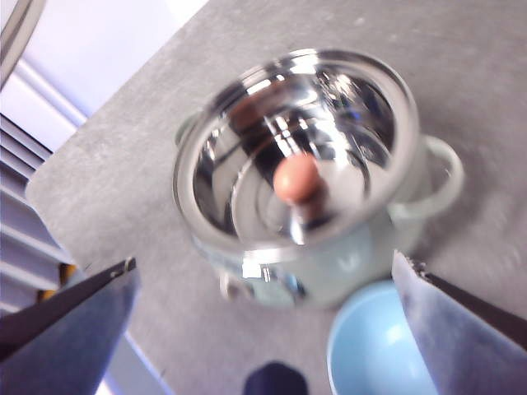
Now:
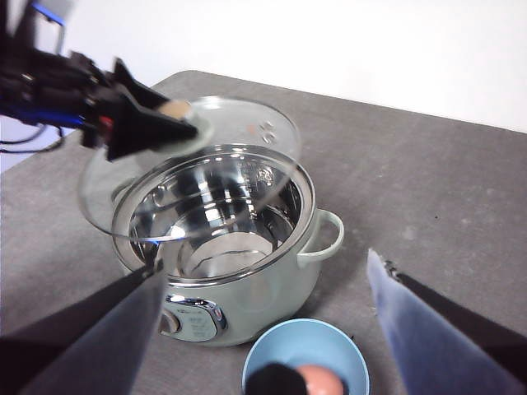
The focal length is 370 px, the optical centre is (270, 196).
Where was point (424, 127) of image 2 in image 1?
out of view
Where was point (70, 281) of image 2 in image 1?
[162, 221]
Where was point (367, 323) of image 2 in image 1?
[497, 283]
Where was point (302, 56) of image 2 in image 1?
out of view
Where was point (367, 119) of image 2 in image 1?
out of view
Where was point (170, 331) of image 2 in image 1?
[246, 294]
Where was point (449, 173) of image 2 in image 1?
out of view
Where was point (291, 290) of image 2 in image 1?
[387, 250]
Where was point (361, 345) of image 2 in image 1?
hidden
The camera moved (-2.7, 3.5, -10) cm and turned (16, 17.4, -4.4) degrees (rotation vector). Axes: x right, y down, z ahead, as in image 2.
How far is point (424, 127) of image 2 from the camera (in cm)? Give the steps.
In image 1: out of view, so can't triangulate
Estimated depth ≈ 74.5 cm
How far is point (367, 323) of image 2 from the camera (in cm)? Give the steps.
In image 1: (497, 283)
Lens distortion: small
With the camera's turn undone = (497, 283) rotated by (-16, -17.4, 4.4) degrees = (368, 397)
Parallax in y = 397 − 323 = 74 px
Pixels from centre = 397 − 196 = 201 px
Depth = (focal length × move down − pixels from centre × move ahead) / parallax = (370 × 3.5 − 201 × (-10)) / 74 = (1295 − (-2010)) / 74 = 3305 / 74 = 44.7 cm
